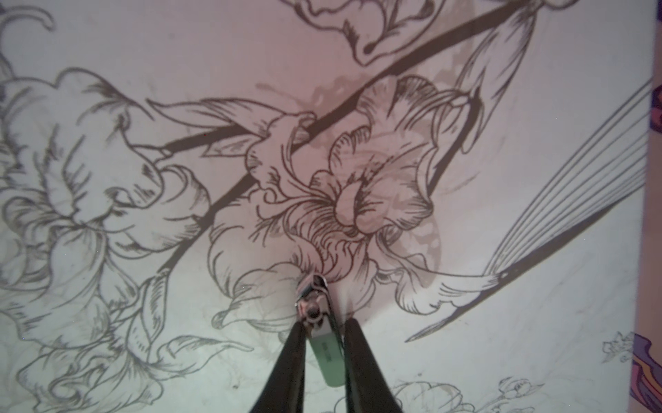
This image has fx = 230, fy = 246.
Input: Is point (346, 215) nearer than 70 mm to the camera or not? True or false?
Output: false
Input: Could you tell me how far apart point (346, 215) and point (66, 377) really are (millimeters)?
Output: That's roughly 130 mm.
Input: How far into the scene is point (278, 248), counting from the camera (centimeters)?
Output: About 8.5 cm from the camera.
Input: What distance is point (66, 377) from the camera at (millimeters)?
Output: About 94 mm from the camera.
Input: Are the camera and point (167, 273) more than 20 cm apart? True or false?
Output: false
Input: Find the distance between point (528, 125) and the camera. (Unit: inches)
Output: Approximately 3.1 in.
